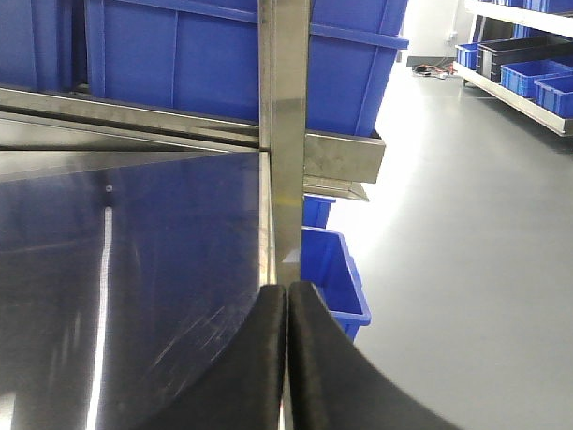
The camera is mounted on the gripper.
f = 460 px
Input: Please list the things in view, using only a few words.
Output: Gripper, dark surface, metal post, blue containers, floor
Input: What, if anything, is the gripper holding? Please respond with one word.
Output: Nothing
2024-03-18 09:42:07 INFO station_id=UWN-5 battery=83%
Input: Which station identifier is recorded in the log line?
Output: The recorded station identifier is UWN-5.
Input: Along the viewing direction, how far away is the point at (138, 316)?
Output: ~33.8 cm
Input: Is the point at (272, 62) at less than 70 cm from the camera? Reply YES or NO.
Output: YES
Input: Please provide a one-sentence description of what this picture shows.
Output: A dark gripper extends into view before a glossy dark surface and a vertical metal post, with blue containers and a grey floor beyond.
